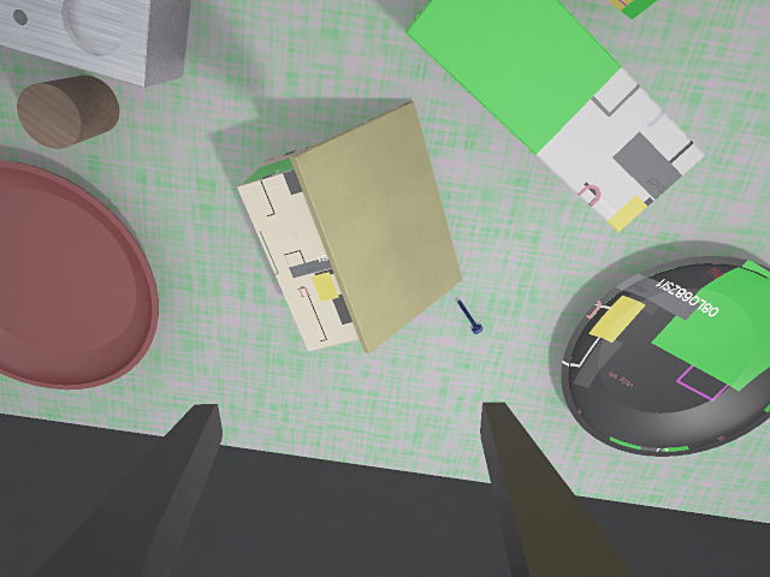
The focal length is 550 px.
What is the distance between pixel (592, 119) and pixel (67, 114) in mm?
248
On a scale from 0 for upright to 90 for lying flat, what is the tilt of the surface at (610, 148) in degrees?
90
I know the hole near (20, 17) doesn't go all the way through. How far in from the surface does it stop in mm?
6
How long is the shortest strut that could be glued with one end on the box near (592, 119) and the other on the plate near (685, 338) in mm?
58
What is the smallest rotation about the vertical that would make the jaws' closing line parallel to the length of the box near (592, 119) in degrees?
41
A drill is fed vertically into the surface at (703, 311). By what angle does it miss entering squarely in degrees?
0
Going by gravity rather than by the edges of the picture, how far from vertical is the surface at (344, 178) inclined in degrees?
43
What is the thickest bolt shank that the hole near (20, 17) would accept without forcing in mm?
6
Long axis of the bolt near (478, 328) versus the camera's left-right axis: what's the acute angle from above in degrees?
57
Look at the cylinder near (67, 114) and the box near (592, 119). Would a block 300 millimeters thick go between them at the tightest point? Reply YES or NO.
NO
